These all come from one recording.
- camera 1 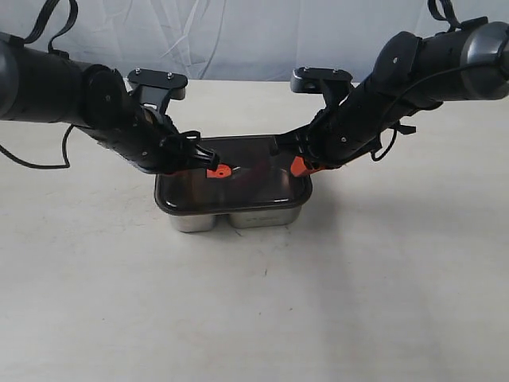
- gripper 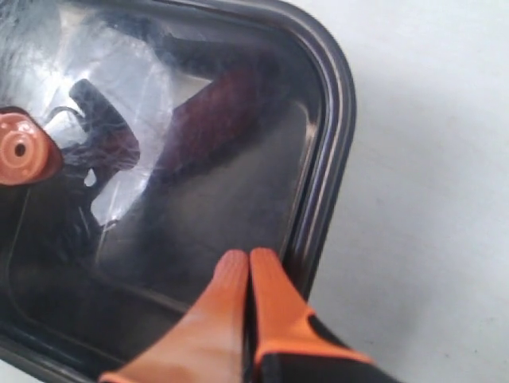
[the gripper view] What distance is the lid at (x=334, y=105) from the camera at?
126 mm
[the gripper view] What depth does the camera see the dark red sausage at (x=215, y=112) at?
175 mm
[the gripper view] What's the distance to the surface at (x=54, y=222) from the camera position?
187 mm
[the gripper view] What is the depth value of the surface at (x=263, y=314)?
82 mm
